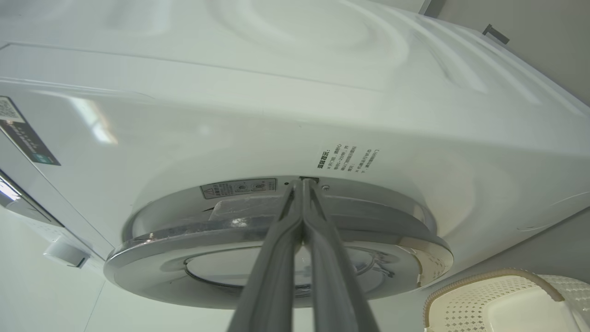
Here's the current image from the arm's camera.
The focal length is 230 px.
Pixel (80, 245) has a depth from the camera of 0.310 metres.
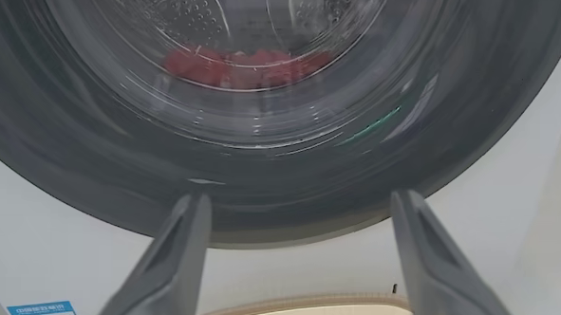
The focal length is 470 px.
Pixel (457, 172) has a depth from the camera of 0.369 metres.
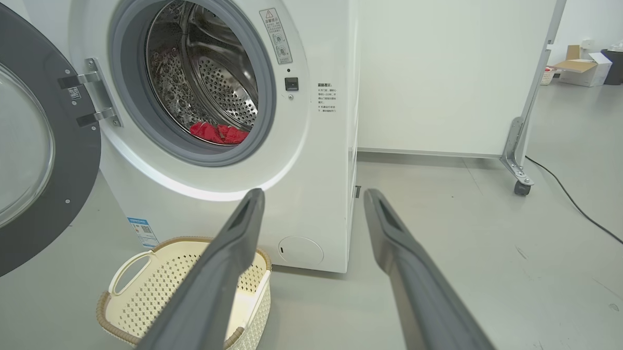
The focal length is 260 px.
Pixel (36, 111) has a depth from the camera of 0.363 metres.
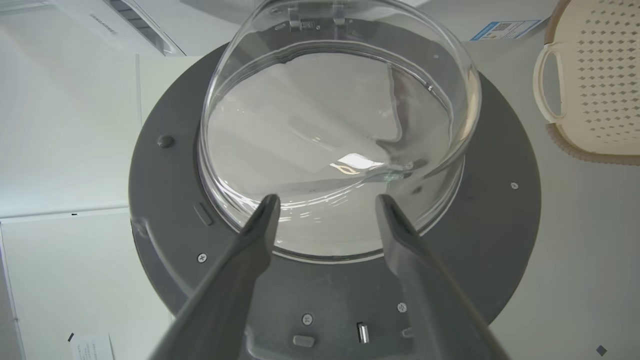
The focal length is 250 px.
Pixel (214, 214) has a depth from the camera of 0.215 metres.
